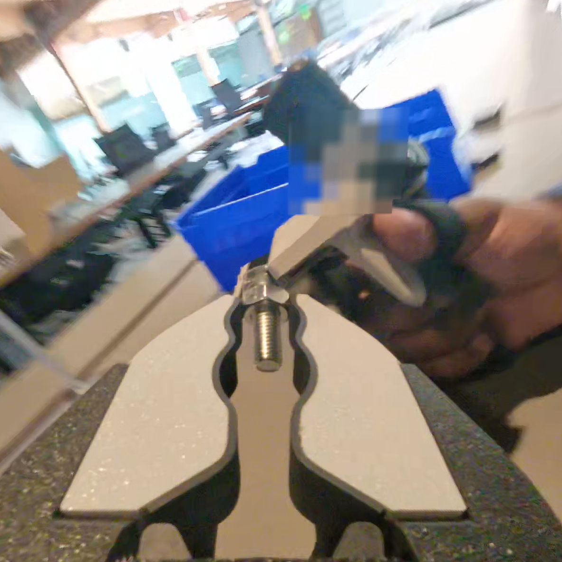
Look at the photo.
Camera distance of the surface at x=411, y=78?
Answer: Roughly 1312 mm.
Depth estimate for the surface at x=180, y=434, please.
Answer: Roughly 70 mm.
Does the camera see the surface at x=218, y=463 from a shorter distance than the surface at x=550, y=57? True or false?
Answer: True.
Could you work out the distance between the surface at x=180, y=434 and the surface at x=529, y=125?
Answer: Roughly 635 mm.
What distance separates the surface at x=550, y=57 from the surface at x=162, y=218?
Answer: Roughly 2188 mm.
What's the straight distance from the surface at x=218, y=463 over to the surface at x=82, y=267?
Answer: Roughly 2473 mm.
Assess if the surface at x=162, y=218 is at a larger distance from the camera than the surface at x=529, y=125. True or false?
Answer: True.
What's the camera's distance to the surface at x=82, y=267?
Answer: Roughly 2243 mm.
